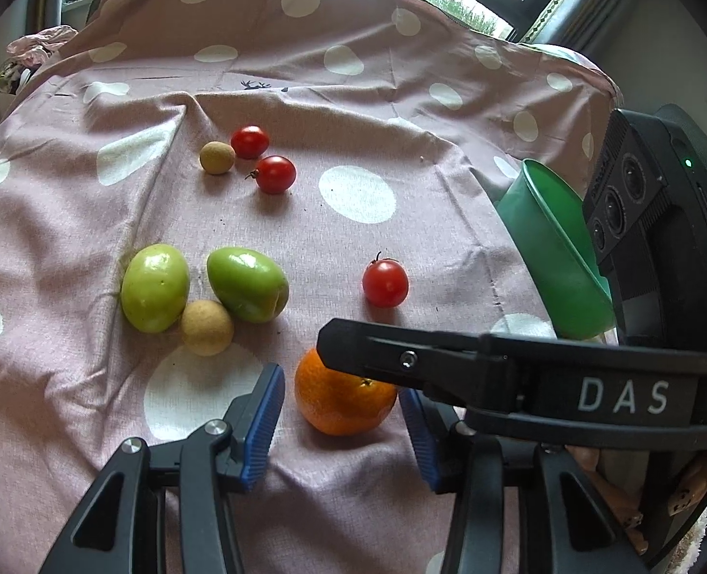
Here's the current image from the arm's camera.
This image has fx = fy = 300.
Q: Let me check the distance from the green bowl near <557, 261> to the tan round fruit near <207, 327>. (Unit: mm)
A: It comes to 238 mm.
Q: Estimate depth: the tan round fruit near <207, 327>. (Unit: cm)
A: The depth is 11.8 cm.
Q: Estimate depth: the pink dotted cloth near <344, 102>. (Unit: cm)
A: Its depth is about 30.9 cm.
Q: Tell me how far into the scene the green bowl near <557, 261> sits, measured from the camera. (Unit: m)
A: Around 0.192 m.
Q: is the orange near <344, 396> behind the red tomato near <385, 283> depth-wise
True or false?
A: false
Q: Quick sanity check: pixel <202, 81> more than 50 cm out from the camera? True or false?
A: false
